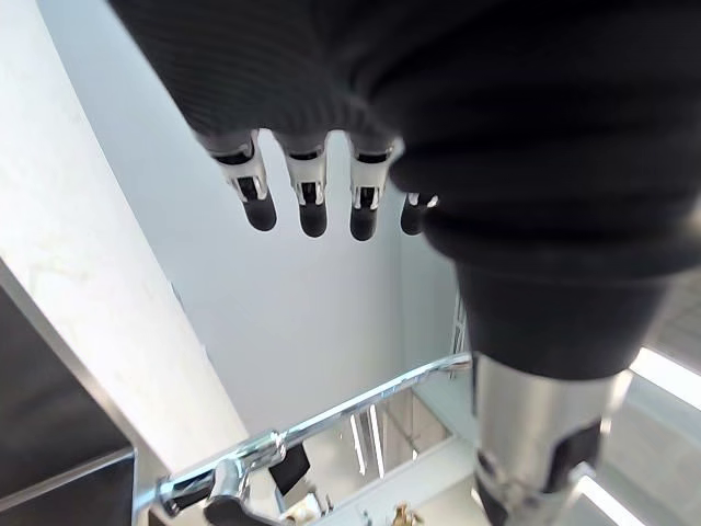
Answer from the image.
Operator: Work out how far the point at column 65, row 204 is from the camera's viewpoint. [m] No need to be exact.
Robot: 0.43 m
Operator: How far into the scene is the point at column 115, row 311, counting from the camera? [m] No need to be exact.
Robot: 0.45 m
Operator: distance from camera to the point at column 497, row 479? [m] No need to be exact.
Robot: 0.08 m
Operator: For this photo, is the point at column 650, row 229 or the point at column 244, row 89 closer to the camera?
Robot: the point at column 650, row 229
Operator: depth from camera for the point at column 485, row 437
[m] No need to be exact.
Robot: 0.08 m
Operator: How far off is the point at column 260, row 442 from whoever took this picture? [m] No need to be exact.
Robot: 0.38 m
